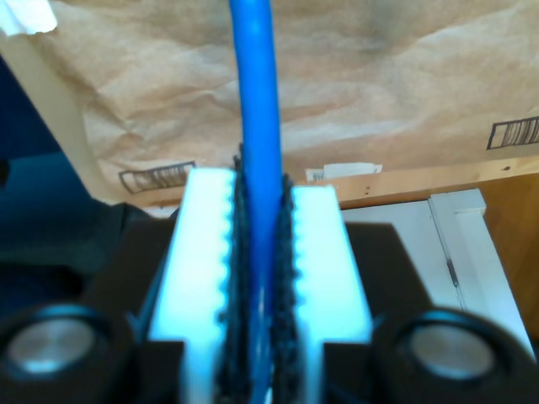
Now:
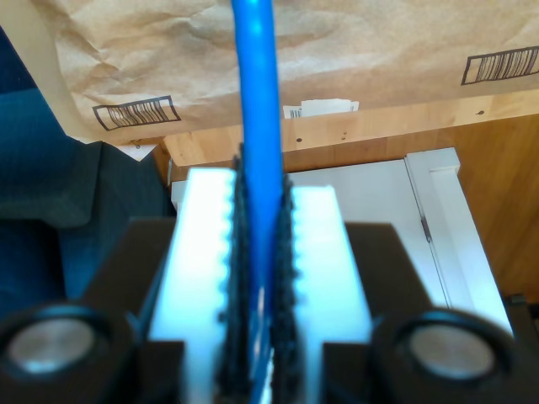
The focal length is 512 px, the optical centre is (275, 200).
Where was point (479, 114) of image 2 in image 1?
[505, 170]
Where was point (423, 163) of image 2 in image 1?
[447, 204]
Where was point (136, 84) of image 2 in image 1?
[161, 151]
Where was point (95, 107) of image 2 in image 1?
[121, 172]
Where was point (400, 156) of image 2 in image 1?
[424, 198]
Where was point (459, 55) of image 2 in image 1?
[484, 121]
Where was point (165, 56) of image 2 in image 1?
[189, 125]
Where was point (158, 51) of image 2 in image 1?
[183, 121]
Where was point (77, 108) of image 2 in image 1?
[102, 173]
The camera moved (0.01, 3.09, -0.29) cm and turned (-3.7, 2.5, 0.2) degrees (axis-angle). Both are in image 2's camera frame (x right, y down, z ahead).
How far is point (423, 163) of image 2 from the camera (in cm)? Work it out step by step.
In image 1: (447, 204)
Lens distortion: small
Corrected for the turn = (447, 204) rotated by (3.7, -2.5, -0.2) degrees = (423, 171)
Disparity in y = 171 - 163 = 8 px, too small to triangulate
Depth ≈ 212.0 cm
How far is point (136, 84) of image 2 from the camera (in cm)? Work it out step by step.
In image 1: (161, 151)
Lens distortion: small
Corrected for the turn = (161, 151) rotated by (3.7, -2.5, -0.2) degrees = (136, 117)
Disparity in y = 117 - 84 = 33 px
Pixels from centre = 117 - 200 = -83 px
Depth = (focal length · move down - pixels from centre · move ahead) / disparity = (512 · 3.09 - (-83) · (-0.29)) / 33 = (1582.08 - 24.07) / 33 = 1558.01 / 33 = 47.2 cm
